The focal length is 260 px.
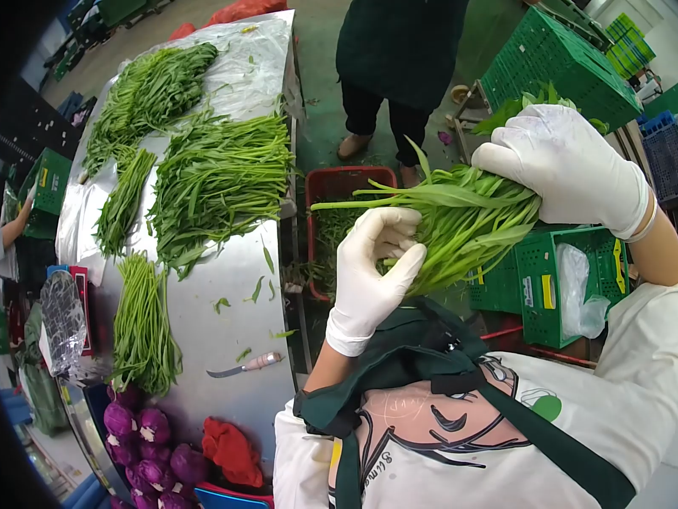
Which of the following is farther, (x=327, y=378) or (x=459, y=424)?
(x=327, y=378)

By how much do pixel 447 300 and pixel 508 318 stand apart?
379 millimetres

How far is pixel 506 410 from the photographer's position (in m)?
0.17

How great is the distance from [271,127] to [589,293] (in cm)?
147.9

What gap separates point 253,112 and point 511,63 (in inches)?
44.01

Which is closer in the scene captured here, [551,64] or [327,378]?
[327,378]

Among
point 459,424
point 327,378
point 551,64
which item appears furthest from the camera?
point 551,64

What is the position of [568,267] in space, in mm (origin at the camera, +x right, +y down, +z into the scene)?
(744, 41, 607)

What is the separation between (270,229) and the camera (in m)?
0.59

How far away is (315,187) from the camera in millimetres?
1173

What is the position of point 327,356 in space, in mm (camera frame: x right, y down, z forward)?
(-15, 114, 277)

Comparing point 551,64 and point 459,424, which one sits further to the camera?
point 551,64

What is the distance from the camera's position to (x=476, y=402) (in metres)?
0.19

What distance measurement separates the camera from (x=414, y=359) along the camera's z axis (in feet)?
0.88

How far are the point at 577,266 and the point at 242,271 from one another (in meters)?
1.07

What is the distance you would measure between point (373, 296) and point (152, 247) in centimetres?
67.5

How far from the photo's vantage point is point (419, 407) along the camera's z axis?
209 mm

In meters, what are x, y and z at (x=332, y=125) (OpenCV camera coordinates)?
(-0.057, -0.800, 1.476)

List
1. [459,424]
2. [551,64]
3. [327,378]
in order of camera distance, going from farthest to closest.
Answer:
[551,64], [327,378], [459,424]

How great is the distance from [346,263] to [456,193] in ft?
0.37

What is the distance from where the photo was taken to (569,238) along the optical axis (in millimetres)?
840

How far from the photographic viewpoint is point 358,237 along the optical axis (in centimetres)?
22.4

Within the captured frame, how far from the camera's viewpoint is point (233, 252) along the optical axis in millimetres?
585
